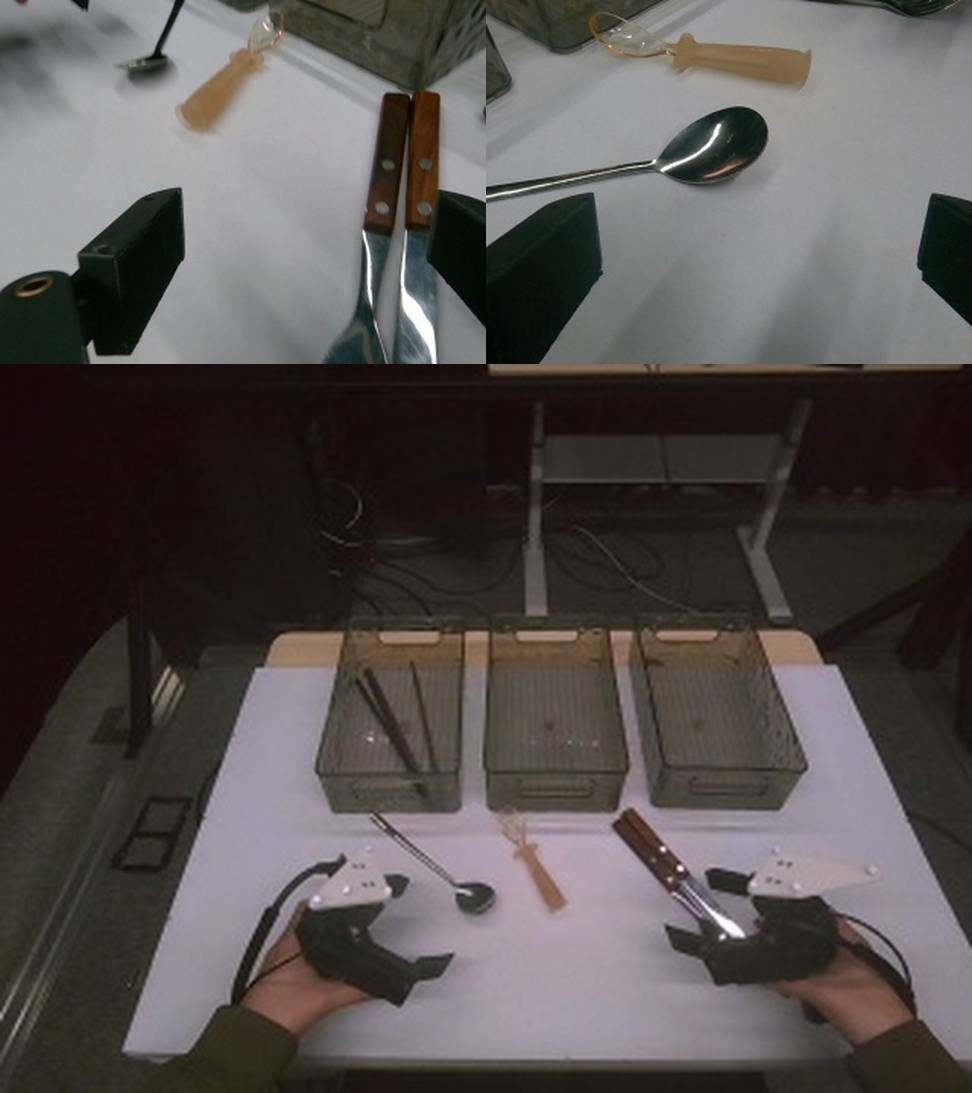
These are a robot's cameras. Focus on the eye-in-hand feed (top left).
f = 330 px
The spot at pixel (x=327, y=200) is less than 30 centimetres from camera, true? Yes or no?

Yes

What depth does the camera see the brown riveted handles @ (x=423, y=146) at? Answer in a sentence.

In this image, the depth of the brown riveted handles @ (x=423, y=146) is roughly 16.2 centimetres.

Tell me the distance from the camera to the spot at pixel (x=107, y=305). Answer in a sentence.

The range from the camera to the spot at pixel (x=107, y=305) is 6.7 centimetres.

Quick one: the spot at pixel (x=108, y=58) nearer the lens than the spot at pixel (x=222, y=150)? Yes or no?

No

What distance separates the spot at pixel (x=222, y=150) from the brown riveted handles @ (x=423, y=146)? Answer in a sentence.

A string stretched from the spot at pixel (x=222, y=150) to the brown riveted handles @ (x=423, y=146) would measure 10.9 centimetres.

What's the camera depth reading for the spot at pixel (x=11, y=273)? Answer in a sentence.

From the viewpoint of this photo, the spot at pixel (x=11, y=273) is 16.3 centimetres away.

